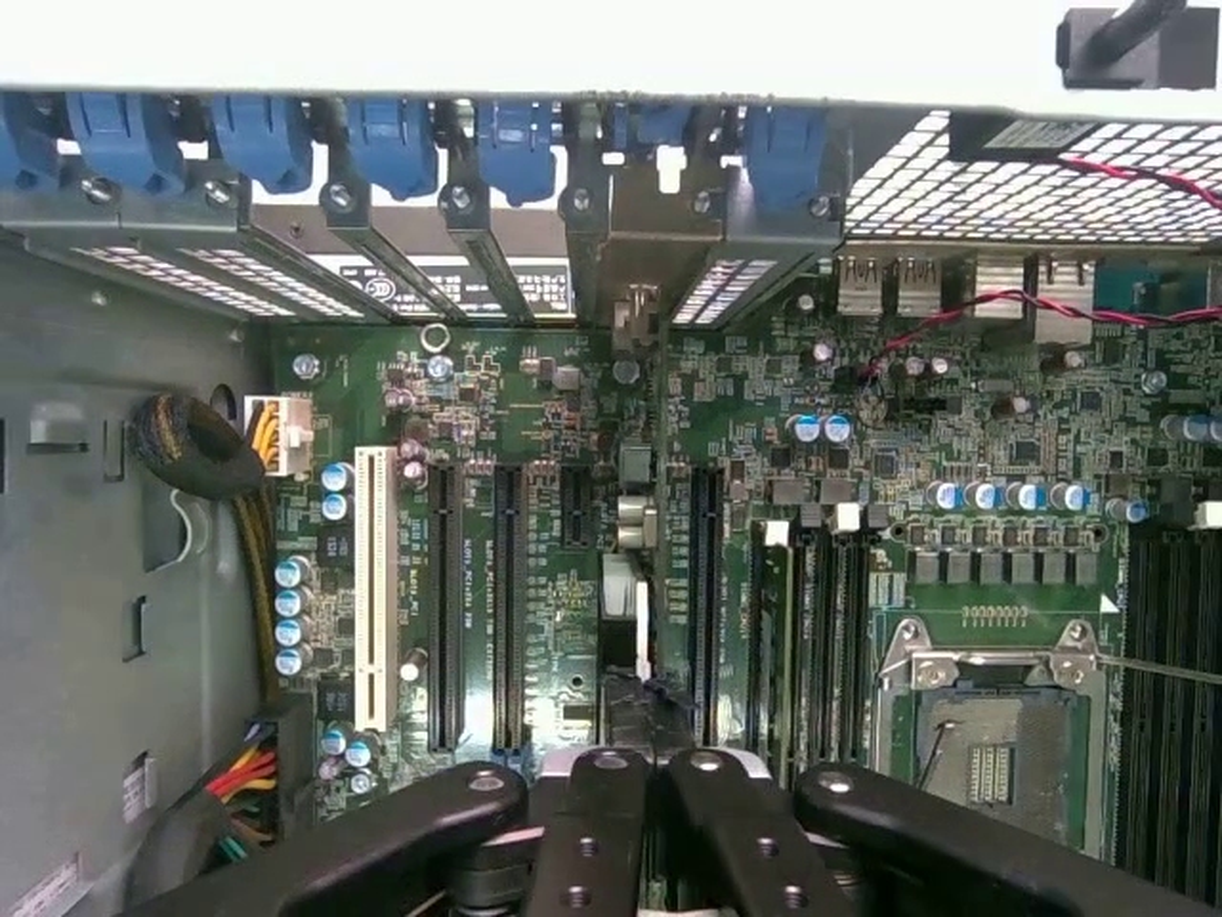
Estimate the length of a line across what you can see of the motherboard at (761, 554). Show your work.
Actual size ~ 27.4 cm
Edge pixels: (279, 531), (1128, 573)
Size in the image = sqrt((1128 - 279)**2 + (573 - 531)**2) = 850 px
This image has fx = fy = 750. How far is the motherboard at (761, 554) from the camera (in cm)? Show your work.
Depth = focal length * actual size / size in the image = 750 * 27.4 / 850 = 24.2 cm
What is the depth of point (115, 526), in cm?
17.1
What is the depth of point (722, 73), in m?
0.086
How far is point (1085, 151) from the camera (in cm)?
12.7
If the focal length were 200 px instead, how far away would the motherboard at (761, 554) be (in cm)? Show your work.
Depth = focal length * actual size / size in the image = 200 * 27.4 / 850 = 6.4 cm
